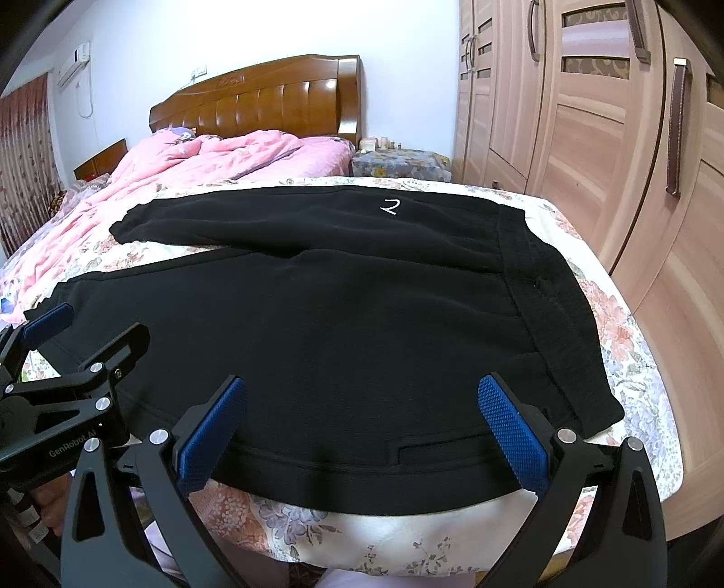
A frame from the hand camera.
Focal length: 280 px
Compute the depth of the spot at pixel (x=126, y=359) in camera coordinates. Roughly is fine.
10 cm
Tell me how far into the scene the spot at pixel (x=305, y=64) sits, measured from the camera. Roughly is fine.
123 cm
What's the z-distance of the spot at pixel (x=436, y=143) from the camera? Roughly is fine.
157 cm
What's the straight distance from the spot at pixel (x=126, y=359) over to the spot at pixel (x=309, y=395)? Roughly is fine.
13 cm
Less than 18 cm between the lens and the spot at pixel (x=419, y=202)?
nope
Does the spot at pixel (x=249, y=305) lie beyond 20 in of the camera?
nope
